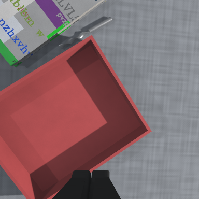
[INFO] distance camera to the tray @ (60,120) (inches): 8.6
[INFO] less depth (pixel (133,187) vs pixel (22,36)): pixel (22,36)
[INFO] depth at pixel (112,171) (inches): 9.1
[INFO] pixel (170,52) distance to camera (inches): 8.8
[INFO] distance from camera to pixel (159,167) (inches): 9.2
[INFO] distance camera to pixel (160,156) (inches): 9.2
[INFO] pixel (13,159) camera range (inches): 8.3
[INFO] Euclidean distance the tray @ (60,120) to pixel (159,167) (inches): 6.0
